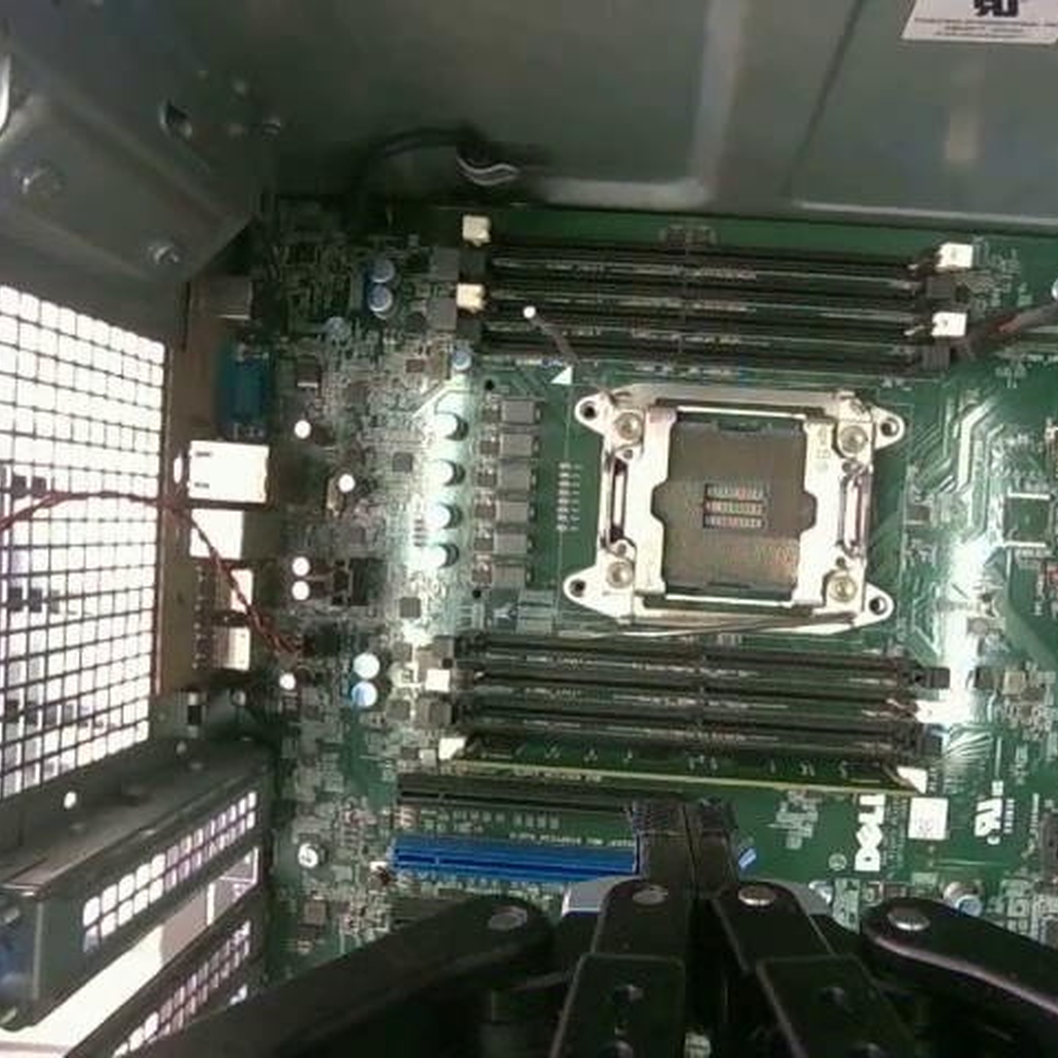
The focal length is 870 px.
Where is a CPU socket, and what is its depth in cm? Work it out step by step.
Pixel: (737, 490)
Edge pixels: (601, 503), (870, 513)
Apparent size = √((870 − 601)² + (513 − 503)²) = 269 px
Real size ≈ 8.4 cm
Distance = focal length × real size / apparent size = 870 × 8.4 / 269 = 27.2 cm
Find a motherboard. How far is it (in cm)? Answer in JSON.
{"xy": [664, 505], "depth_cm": 27.3}
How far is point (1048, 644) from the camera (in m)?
0.273
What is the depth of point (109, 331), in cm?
21.7
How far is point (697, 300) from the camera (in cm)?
27.3
